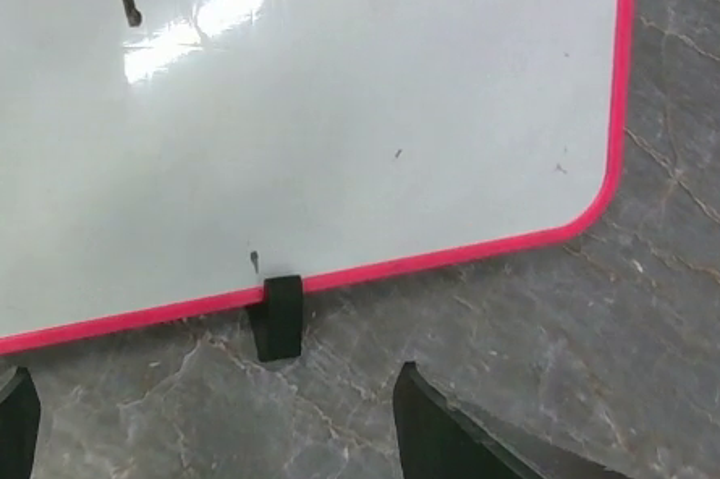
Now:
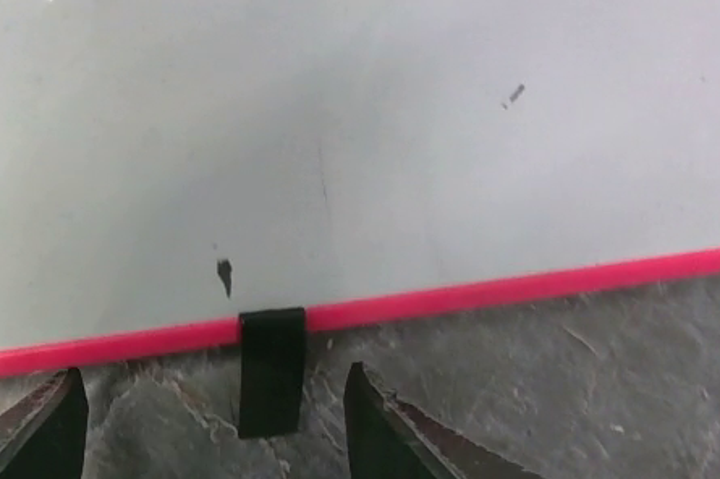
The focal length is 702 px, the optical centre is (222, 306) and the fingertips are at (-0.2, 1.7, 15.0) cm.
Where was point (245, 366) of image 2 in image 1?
[269, 313]
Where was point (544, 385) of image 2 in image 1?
[445, 331]
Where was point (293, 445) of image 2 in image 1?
[297, 375]
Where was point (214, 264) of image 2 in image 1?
[248, 253]
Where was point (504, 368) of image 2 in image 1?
[420, 322]
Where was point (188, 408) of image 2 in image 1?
[231, 358]
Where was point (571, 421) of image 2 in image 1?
[465, 351]
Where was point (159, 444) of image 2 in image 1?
[215, 380]
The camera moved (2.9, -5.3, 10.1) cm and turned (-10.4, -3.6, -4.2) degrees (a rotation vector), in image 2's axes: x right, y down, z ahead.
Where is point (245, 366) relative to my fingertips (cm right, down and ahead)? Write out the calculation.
Match in image 1: (269, 313)
Lens distortion: small
Corrected for the turn = (269, 313) rotated by (10.4, 3.6, 4.2) degrees = (319, 189)
Shift in y = 189 - 366 = -177 px
Pixels from centre = 189 - 306 = -117 px
Depth = (focal length × move down - pixels from centre × move ahead) / shift = (702 × (-5.3) - (-117) × 10.1) / (-177) = (-3720.6 - (-1181.7)) / (-177) = -2538.9 / (-177) = 14.3 cm
Right of the camera = (x - centre x) × depth / focal length = (245 - 222) × 14.3 / 702 = 0.5 cm
Down from the camera = (y - centre y) × depth / focal length = (366 - 306) × 14.3 / 702 = 1.2 cm
Offset = (right, down, depth) - fingertips = (0.5, 1.2, 14.3) - (-0.2, 1.7, 15.0) = (0.7, -0.5, -0.7) cm
Would the fingertips close on that exact spot? yes
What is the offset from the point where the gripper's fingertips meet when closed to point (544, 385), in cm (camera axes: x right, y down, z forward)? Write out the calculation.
Match in image 1: (445, 331)
Lens distortion: small
Corrected for the turn = (445, 331) rotated by (10.4, 3.6, 4.2) degrees = (499, 221)
Shift in y = 221 - 385 = -164 px
Pixels from centre = 221 - 306 = -85 px
Depth = (focal length × move down - pixels from centre × move ahead) / shift = (702 × (-5.3) - (-85) × 10.1) / (-164) = (-3720.6 - (-858.5)) / (-164) = -2862.1 / (-164) = 17.5 cm
Right of the camera = (x - centre x) × depth / focal length = (544 - 222) × 17.5 / 702 = 8.0 cm
Down from the camera = (y - centre y) × depth / focal length = (385 - 306) × 17.5 / 702 = 2.0 cm
Offset = (right, down, depth) - fingertips = (8.0, 2.0, 17.5) - (-0.2, 1.7, 15.0) = (8.2, 0.3, 2.5) cm
Would the fingertips close on that exact spot? no
